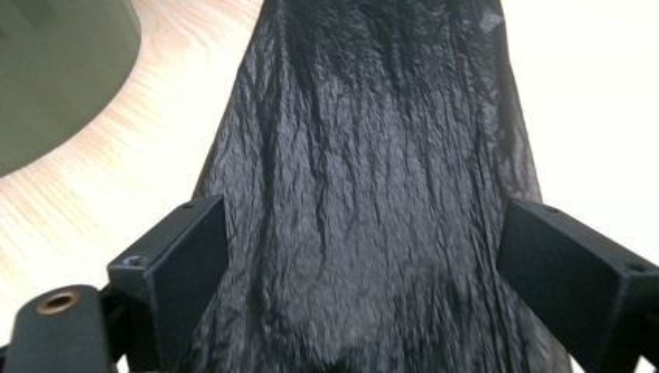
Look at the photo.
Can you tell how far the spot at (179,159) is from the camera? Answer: 14.5 cm.
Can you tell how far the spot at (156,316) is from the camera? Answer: 5.9 cm.
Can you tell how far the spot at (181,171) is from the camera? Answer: 14.2 cm.
